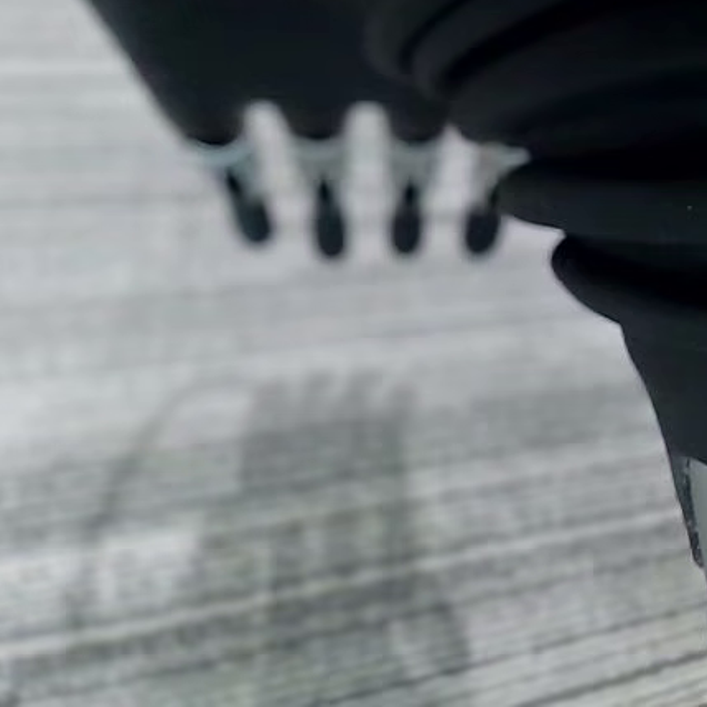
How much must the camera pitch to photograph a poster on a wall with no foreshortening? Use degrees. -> 60°
